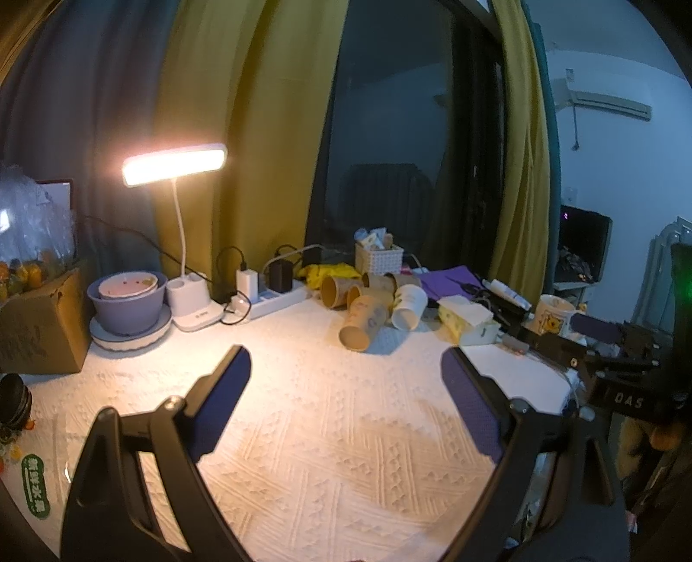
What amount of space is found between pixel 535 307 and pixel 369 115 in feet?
3.526

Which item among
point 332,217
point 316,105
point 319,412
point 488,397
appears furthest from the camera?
point 332,217

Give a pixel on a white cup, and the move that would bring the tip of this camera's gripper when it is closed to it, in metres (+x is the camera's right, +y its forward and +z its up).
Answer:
(409, 307), offset (0.122, 0.353, -0.016)

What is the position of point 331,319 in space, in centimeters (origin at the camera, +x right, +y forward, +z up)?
(-2.5, 53.0, -7.9)

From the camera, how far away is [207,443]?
6.9 cm

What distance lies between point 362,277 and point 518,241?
32.79 inches

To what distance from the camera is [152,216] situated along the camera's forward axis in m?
0.386

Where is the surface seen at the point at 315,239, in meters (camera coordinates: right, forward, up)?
(-0.073, 0.673, 0.104)

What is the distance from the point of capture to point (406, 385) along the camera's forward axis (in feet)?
1.142

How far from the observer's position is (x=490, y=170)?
1009mm

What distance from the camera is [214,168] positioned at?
331 mm

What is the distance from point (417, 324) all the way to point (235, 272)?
378 mm

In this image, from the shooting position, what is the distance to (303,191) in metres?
0.562

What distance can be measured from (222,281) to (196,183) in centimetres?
21.5

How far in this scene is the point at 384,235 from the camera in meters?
0.656

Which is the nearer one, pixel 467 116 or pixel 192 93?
pixel 192 93

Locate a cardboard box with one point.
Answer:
(39, 328)

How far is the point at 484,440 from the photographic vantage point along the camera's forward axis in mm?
70

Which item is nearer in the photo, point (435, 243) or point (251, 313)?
point (251, 313)
